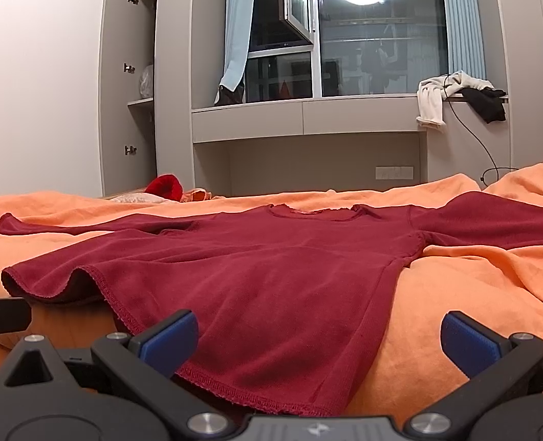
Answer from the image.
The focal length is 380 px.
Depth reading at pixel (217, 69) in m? 2.50
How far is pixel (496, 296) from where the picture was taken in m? 0.26
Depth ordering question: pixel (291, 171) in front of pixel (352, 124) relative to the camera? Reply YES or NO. NO
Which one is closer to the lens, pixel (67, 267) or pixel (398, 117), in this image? pixel (67, 267)
